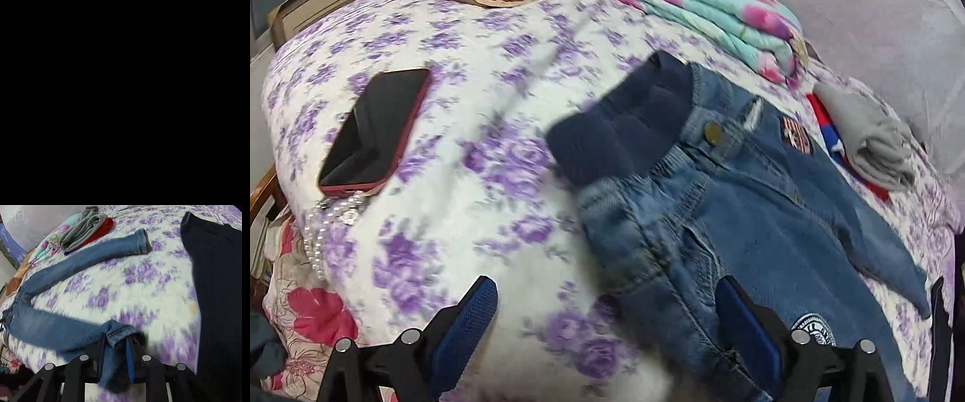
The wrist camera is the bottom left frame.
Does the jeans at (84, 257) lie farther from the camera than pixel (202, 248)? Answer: yes
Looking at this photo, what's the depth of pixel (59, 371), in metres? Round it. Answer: Its depth is about 0.06 metres.
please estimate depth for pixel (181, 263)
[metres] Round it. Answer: Roughly 0.17 metres from the viewpoint.
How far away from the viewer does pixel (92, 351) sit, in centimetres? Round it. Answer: Approximately 8 centimetres.
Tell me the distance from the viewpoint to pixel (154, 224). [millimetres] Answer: 297 millimetres from the camera.
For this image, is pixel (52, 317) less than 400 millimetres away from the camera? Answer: yes
